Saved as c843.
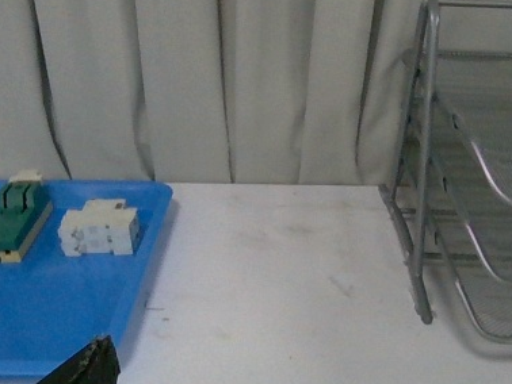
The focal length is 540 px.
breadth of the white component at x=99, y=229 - 0.082 m
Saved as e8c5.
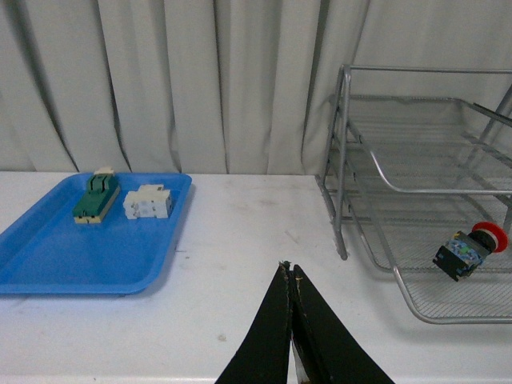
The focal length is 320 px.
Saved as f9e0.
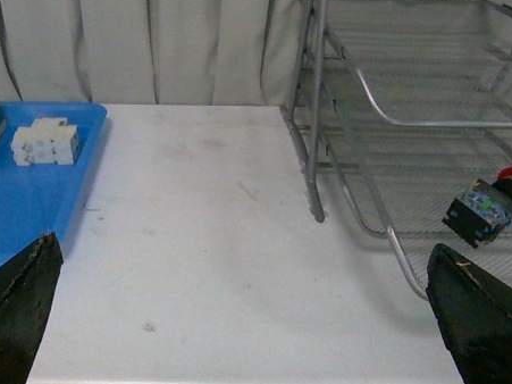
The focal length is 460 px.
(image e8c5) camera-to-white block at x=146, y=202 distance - 0.557 m
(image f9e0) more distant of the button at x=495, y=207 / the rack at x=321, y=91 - the rack
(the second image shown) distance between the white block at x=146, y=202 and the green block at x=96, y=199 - 0.101 m
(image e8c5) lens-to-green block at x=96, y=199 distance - 0.576 m
